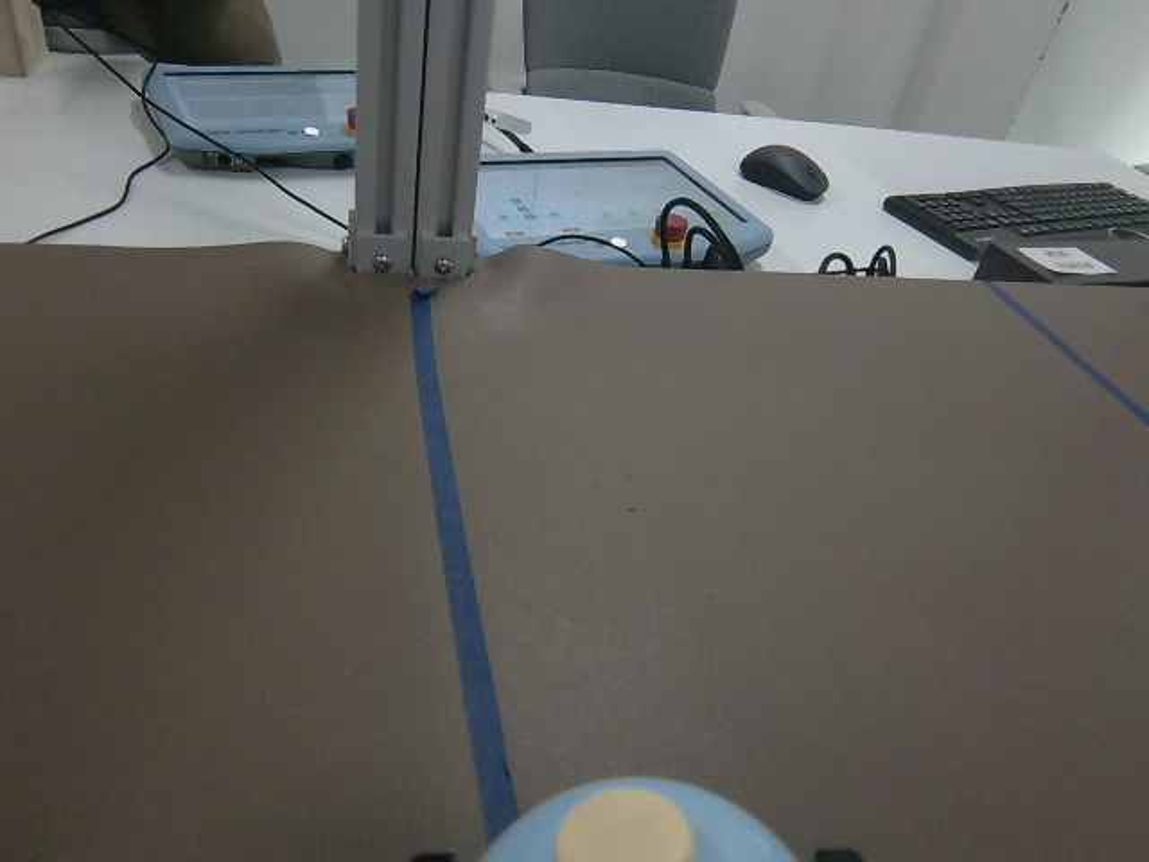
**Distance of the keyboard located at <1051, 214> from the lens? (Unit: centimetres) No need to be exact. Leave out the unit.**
98

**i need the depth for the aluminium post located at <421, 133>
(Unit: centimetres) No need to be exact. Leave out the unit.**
42

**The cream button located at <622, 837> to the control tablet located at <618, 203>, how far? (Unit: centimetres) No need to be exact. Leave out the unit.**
69

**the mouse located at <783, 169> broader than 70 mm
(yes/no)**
No

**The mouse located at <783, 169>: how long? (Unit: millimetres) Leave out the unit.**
101

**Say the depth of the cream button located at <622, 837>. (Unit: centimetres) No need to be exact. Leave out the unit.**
15

